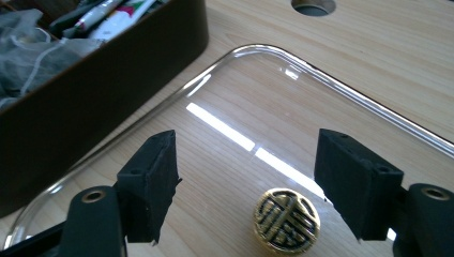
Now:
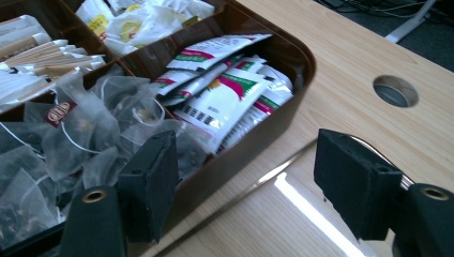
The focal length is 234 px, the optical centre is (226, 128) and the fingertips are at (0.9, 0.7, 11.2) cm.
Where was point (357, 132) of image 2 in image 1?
[273, 43]
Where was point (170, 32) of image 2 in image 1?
out of view
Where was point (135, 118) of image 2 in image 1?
[16, 45]
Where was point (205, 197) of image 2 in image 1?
[118, 121]
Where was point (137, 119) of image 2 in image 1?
[18, 45]
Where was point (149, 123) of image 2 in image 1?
[33, 48]
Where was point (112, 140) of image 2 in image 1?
out of view
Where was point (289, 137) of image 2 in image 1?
[204, 58]
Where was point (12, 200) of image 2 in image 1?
out of view
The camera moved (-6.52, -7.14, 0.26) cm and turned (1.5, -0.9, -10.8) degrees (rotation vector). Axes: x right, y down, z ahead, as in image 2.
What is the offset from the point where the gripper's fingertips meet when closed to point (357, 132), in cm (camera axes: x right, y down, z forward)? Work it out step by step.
In image 1: (273, 43)
Lens distortion: small
With the camera's turn undone = (273, 43) rotated by (-1.5, 0.9, 10.8) degrees = (291, 60)
Disparity in y = 60 − 132 = -72 px
Pixels from centre = 60 − 128 = -68 px
Depth = (focal length × move down − pixels from centre × move ahead) / disparity = (234 × (-7.14) − (-68) × 0.26) / (-72) = (-1670.76 − (-17.68)) / (-72) = -1653.08 / (-72) = 23.0 cm
Right of the camera = (x − centre x) × depth / focal length = (357 − 226) × 23.0 / 234 = 12.9 cm
Down from the camera = (y − centre y) × depth / focal length = (132 − 128) × 23.0 / 234 = 0.4 cm
From the fingertips = (right, down, depth) − fingertips = (12.9, 0.4, 23.0) − (0.9, 0.7, 11.2) = (12.0, -0.3, 11.8) cm
Would the fingertips close on that exact spot? no
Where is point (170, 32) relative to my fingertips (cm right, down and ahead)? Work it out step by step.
In image 1: out of view, so can't triangulate
Estimated depth ≈ 21.6 cm
Right of the camera = (x − centre x) × depth / focal length = (170 − 226) × 21.6 / 234 = -5.2 cm
Down from the camera = (y − centre y) × depth / focal length = (32 − 128) × 21.6 / 234 = -8.9 cm
From the fingertips = (right, down, depth) − fingertips = (-5.2, -8.9, 21.6) − (0.9, 0.7, 11.2) = (-6.1, -9.6, 10.4) cm
Would the fingertips close on that exact spot? no
